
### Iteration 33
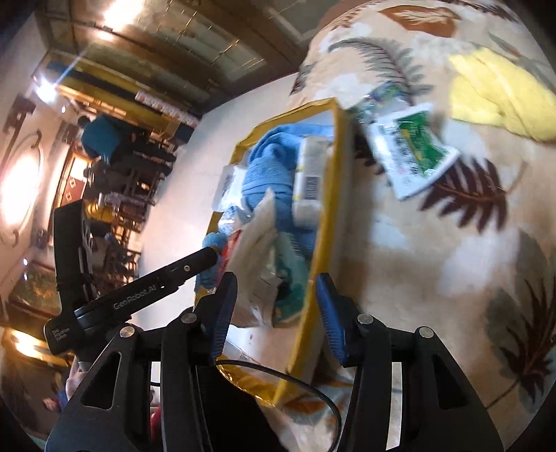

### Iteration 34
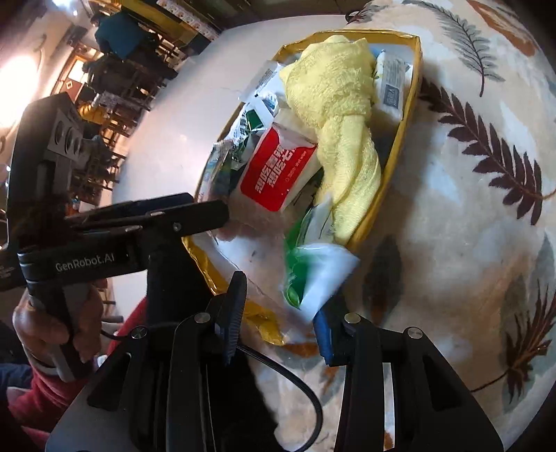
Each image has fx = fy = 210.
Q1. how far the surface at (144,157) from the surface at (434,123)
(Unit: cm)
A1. The direct distance between the surface at (144,157) and the surface at (434,123) works out to 214.7 centimetres.

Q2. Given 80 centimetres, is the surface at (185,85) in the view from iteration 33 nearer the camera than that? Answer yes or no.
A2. No.

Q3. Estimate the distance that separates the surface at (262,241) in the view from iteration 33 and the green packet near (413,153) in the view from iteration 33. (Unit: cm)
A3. distance from the surface at (262,241) in the view from iteration 33 to the green packet near (413,153) in the view from iteration 33 is roughly 15.4 centimetres

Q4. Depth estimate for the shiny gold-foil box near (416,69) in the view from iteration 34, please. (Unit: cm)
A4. The scene depth at the shiny gold-foil box near (416,69) in the view from iteration 34 is 10.4 centimetres.

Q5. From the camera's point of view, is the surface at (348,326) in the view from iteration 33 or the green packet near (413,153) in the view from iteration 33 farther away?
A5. Comparing how far the green packet near (413,153) in the view from iteration 33 and the surface at (348,326) in the view from iteration 33 are from the camera, the farther is the green packet near (413,153) in the view from iteration 33.

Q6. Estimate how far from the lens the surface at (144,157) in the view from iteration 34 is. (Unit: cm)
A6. The camera sees the surface at (144,157) in the view from iteration 34 at a depth of 167.8 centimetres.

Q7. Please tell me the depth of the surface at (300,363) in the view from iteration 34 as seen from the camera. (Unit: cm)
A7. By my estimate, the surface at (300,363) in the view from iteration 34 is 17.1 centimetres from the camera.

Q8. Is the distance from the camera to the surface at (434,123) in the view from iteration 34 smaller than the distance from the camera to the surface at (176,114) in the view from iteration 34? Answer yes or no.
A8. Yes.

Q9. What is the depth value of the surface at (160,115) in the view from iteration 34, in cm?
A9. In camera coordinates, the surface at (160,115) in the view from iteration 34 has a depth of 173.6 centimetres.

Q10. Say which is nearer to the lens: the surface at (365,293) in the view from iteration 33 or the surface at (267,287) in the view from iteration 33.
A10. From the camera's viewpoint, the closer of the surface at (365,293) in the view from iteration 33 and the surface at (267,287) in the view from iteration 33 is the surface at (365,293) in the view from iteration 33.

